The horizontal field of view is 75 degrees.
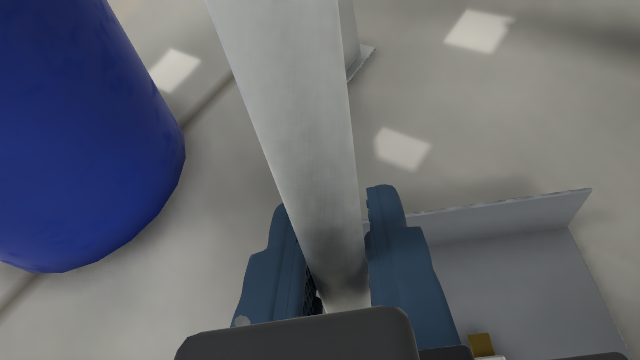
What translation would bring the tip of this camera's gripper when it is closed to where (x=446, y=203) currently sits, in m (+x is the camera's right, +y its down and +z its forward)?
(0.136, 0.010, 0.318)

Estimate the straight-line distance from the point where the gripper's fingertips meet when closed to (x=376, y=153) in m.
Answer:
0.387

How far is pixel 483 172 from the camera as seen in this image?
0.488 metres

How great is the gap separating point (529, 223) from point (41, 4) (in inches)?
18.83

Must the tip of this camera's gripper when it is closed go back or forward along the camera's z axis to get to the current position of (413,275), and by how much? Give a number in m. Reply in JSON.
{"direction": "back", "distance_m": 0.054}

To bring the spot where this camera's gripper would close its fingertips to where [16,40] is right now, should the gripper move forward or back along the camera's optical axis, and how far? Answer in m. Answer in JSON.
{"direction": "forward", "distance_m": 0.179}

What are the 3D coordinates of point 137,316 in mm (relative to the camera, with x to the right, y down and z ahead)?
(-207, 155, 475)

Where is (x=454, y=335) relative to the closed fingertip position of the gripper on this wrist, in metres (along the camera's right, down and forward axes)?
(0.020, 0.015, -0.072)

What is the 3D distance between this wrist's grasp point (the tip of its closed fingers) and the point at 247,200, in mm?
392

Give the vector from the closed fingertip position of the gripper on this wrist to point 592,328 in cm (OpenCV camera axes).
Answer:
(22.9, 11.2, 20.7)

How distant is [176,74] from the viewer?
719mm

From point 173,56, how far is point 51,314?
18.16 inches

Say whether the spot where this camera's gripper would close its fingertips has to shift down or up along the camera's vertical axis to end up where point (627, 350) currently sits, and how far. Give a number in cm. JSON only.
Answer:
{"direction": "down", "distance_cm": 12.6}

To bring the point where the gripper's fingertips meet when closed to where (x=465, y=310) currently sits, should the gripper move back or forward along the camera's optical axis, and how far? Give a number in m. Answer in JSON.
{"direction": "forward", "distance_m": 0.231}

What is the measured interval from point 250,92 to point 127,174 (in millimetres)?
471

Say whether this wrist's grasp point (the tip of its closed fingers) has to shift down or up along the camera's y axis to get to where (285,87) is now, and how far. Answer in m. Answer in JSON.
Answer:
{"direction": "up", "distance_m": 0.030}

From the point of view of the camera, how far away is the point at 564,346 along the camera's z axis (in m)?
0.360

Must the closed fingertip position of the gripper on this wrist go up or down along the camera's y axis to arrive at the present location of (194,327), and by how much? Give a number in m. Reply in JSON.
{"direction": "down", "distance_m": 0.143}

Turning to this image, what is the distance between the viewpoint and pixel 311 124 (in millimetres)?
67

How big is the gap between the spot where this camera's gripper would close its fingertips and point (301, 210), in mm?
70
